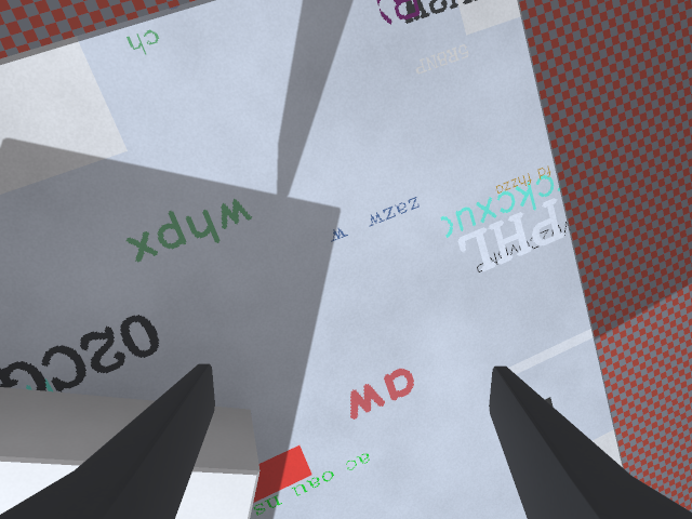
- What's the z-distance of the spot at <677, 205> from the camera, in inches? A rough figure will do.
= 47
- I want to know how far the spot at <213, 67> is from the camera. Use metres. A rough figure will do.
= 0.15
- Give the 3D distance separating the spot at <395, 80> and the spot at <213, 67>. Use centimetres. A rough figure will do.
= 6
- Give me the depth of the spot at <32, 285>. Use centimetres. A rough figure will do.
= 15
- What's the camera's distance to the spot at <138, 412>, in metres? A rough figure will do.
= 0.15
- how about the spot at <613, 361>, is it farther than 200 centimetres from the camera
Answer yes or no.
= no
